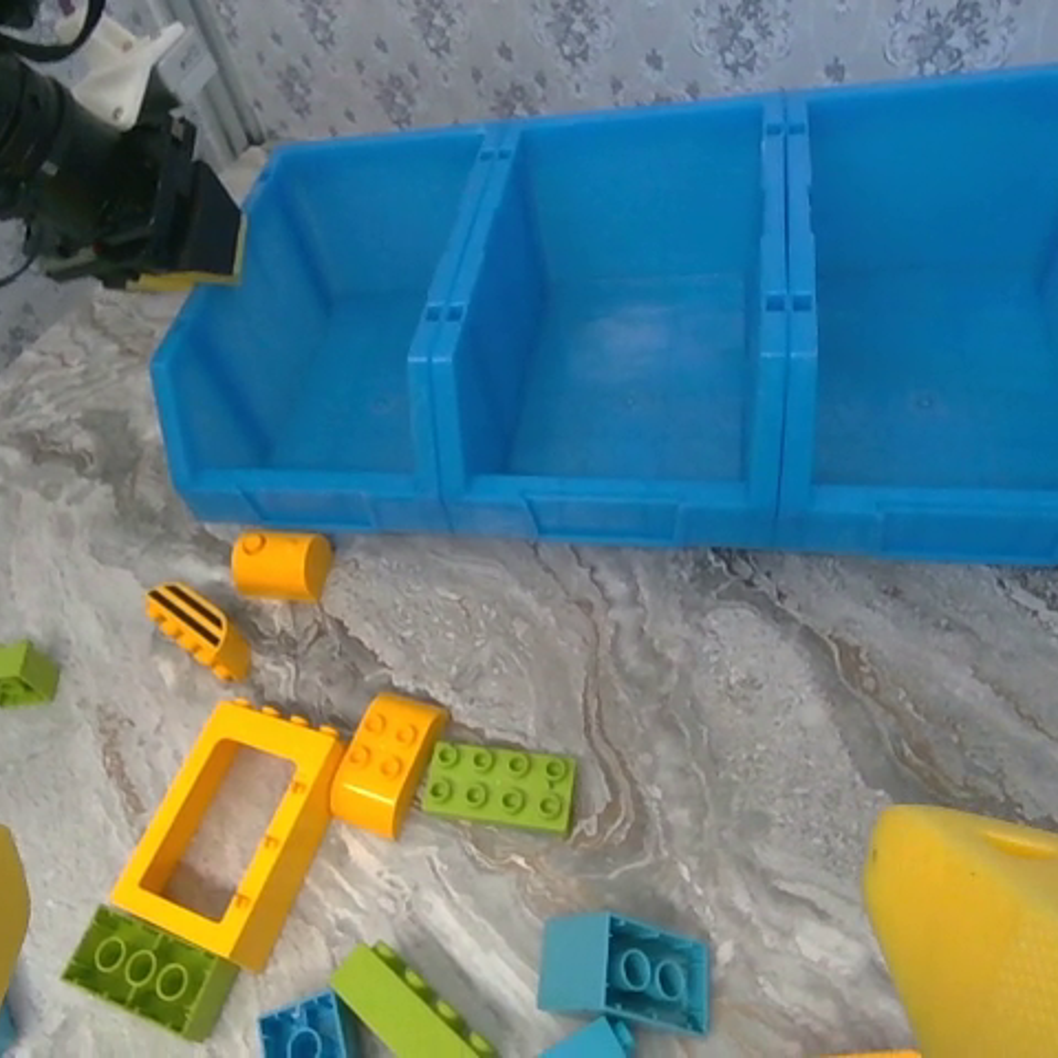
[request] Is the breadth of the orange brick seen at column 384, row 761 smaller than 6cm? True or false?
[reply] True.
[request] Which is at a greater distance from the camera, the green brick seen at column 170, row 981 or the blue brick seen at column 620, row 968?
[reply] The green brick.
[request] longest dimension the orange brick seen at column 384, row 761
[reply] 6.1cm.
